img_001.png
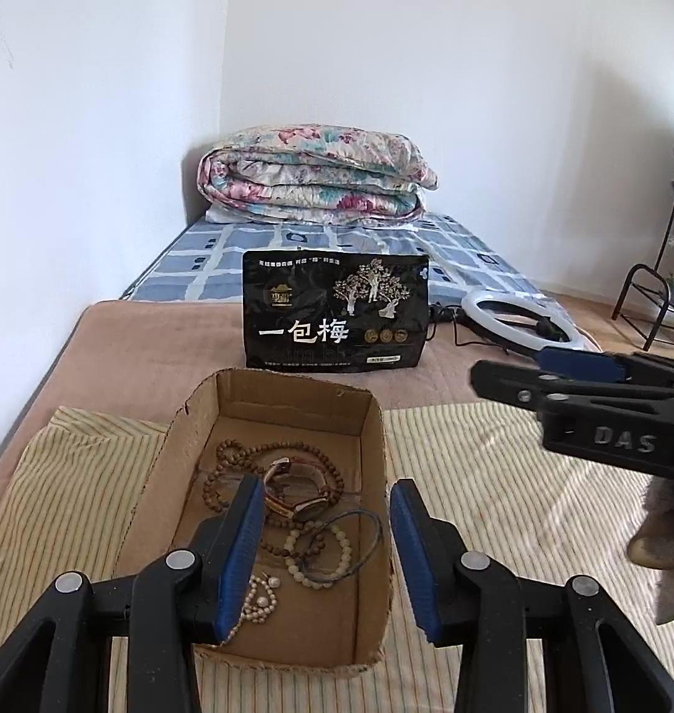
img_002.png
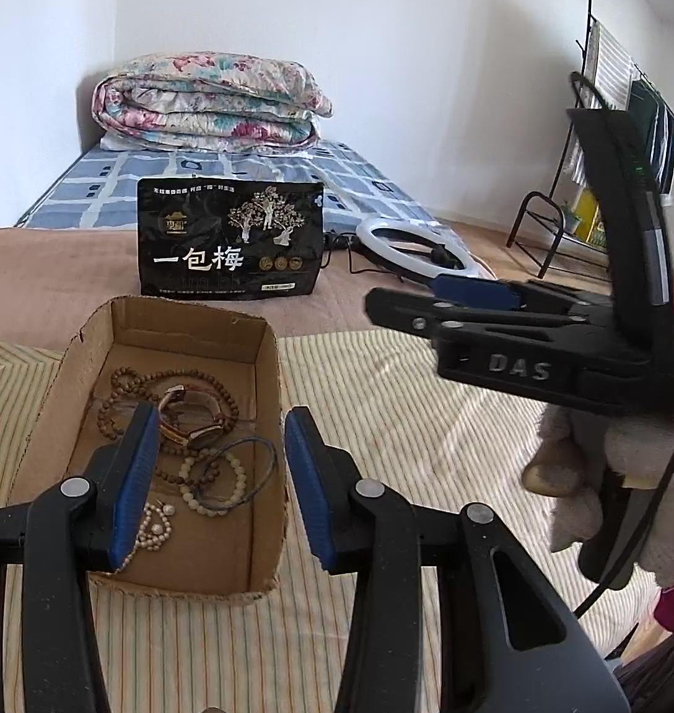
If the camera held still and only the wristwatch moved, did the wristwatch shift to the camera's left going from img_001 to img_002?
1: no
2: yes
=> 2
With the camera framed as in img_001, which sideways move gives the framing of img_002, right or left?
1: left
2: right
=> 2
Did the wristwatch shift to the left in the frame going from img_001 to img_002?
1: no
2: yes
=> 2
